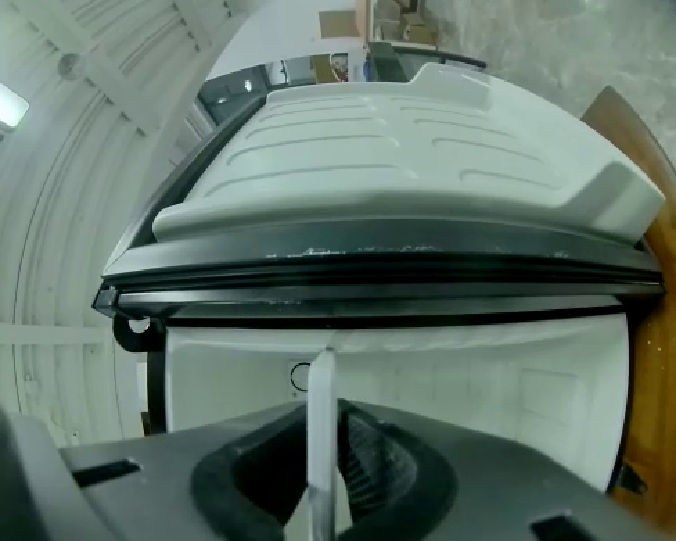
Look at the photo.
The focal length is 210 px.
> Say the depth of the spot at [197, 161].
6.5 inches from the camera.
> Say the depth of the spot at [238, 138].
8.5 inches from the camera.
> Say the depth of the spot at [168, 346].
4.9 inches from the camera.
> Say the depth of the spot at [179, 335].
5.0 inches from the camera.
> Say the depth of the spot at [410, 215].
3.8 inches from the camera.
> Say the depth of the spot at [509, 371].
10.9 inches from the camera.
